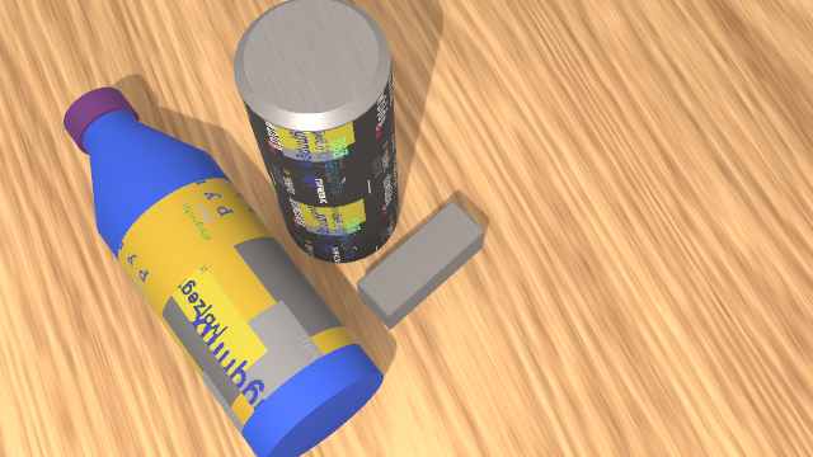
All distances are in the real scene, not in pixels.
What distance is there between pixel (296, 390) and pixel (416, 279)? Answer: 0.079 m
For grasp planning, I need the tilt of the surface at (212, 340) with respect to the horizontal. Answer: 35°
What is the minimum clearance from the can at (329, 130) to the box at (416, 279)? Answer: 0.010 m
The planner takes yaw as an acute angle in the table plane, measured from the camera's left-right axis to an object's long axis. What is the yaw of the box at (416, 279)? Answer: 43°
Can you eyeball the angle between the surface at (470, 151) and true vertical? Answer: 90°
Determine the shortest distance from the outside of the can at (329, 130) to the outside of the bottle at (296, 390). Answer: 0.009 m
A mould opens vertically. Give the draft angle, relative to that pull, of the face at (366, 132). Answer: 0°
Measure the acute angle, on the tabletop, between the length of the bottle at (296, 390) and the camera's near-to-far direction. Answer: 36°
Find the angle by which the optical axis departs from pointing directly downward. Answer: 22°
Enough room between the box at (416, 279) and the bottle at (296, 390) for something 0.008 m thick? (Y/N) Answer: Y
